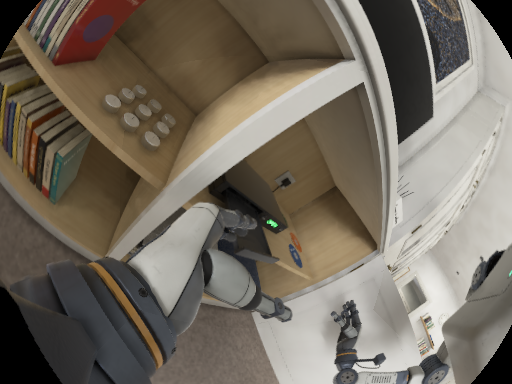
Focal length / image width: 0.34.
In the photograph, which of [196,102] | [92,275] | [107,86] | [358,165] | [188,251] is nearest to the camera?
[92,275]

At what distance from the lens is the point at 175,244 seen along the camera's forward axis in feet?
0.26

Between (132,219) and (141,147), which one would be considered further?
(132,219)

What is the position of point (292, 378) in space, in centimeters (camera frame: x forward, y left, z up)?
(48.1, -17.9, -91.3)

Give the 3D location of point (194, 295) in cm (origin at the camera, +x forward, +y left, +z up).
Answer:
(6.8, 2.9, -4.9)

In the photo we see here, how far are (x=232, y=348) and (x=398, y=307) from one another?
76.4 cm

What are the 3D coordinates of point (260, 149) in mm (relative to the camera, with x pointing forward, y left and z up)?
(731, -19, 182)

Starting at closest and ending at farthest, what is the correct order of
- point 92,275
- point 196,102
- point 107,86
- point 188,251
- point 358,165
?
point 92,275, point 188,251, point 107,86, point 358,165, point 196,102

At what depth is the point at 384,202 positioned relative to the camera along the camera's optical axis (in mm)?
334

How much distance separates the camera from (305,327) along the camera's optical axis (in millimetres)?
597

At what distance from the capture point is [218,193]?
38.6cm

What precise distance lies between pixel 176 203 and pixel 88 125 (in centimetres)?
19.8

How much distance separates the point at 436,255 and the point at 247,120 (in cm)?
505.0

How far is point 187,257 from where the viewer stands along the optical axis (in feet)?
0.25

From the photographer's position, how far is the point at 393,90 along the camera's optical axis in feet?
1.06

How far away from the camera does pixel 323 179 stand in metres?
0.91

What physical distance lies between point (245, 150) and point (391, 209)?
391mm

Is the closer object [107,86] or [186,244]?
[186,244]

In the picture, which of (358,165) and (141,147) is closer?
(141,147)

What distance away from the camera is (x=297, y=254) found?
0.71m

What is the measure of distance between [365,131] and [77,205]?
747 mm

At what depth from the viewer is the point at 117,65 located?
26.2 centimetres

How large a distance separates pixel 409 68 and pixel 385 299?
33.00 inches
